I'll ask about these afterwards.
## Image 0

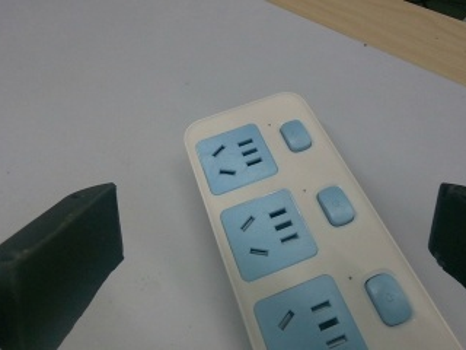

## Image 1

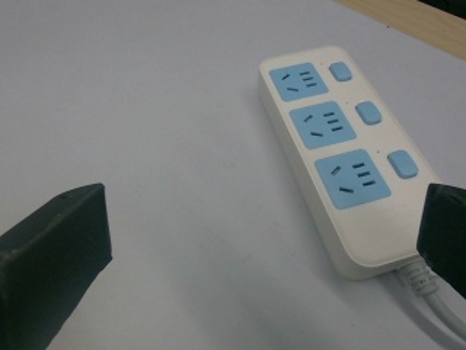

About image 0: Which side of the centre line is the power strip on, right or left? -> right
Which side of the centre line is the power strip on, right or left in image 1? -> right
